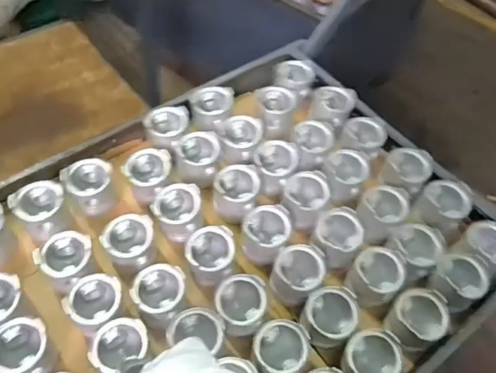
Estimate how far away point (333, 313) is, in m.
0.76
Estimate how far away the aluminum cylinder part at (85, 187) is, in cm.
93.0
